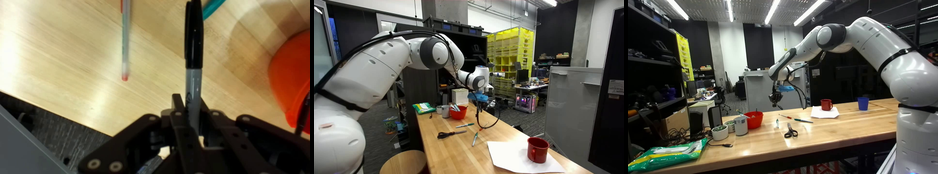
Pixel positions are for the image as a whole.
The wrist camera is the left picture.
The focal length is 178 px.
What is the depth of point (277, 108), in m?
0.313
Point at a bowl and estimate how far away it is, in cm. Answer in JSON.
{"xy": [288, 69], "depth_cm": 21.0}
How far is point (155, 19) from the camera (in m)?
0.209
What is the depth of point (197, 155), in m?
0.080
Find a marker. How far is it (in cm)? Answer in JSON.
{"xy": [194, 41], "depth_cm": 13.1}
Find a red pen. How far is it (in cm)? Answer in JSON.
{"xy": [125, 45], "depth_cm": 22.0}
